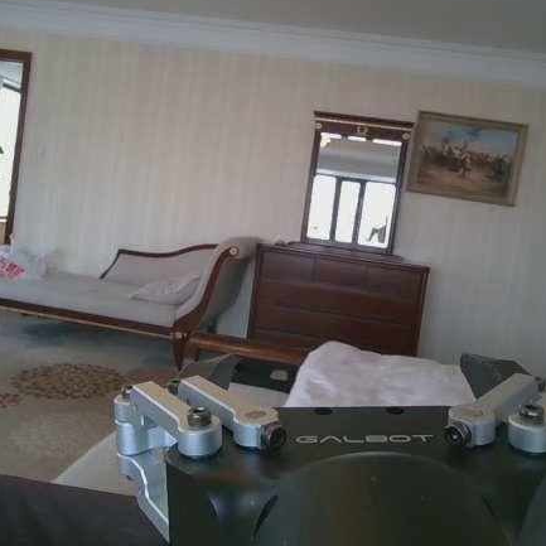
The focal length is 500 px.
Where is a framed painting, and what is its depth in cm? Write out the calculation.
Location: (465, 158)
Endpoints: (409, 150), (519, 166)
Size in pixels = sqrt((519 - 409)**2 + (166 - 150)**2) = 111 px
True size ~ 78.8 cm
Distance from the camera = focal length * true size / size in pixels = 500 * 78.8 / 111 = 355.0 cm
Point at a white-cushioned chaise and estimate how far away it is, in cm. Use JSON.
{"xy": [98, 295], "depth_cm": 315.4}
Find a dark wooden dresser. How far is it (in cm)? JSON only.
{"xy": [336, 300], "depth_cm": 324.3}
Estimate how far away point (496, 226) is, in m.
3.568
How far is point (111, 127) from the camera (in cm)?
373.4
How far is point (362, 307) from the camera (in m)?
3.230
